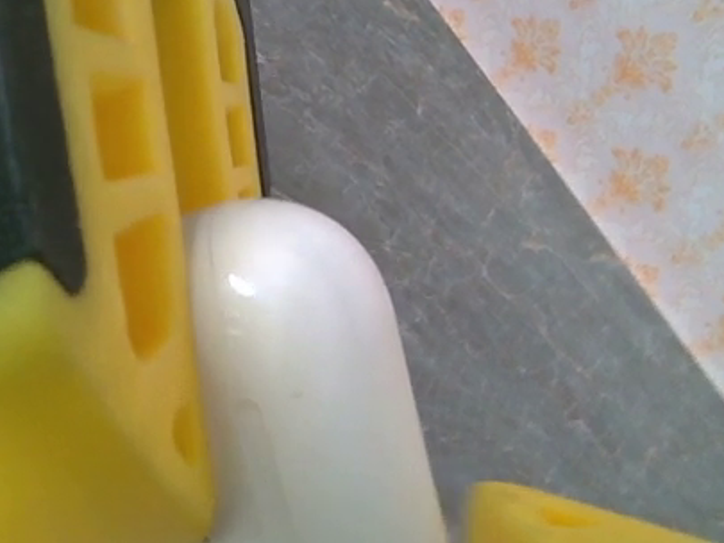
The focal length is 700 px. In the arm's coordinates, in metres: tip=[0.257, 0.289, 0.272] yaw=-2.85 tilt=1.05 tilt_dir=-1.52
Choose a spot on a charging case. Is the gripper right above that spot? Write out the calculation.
Charging case: pixel (290, 418)
Spot straight below the gripper: (263, 514)
Offset right in the image ~ -0.011 m (as if seen from straight overhead; perspective puts the point's pixel right of the landing spot)
Offset up in the image ~ 0.003 m
Image right, in the arm's axes = (cos(yaw), sin(yaw)) = (cos(-2.85), sin(-2.85)) = (-0.958, -0.287)
Image up, in the arm's axes = (-sin(yaw), cos(yaw)) = (0.287, -0.958)
Move = offset right * image right + offset up * image up = -0.011 * (-0.958, -0.287) + 0.003 * (0.287, -0.958) = (0.011, 0.000) m
Goal = tip + move = (0.257, 0.289) + (0.011, 0.000) = (0.268, 0.289) m
Length of the move = sqrt(0.011**2 + 0.000**2) = 0.011 m
Lined up (within 0.02 m)? 0.011 < 0.02, so yes
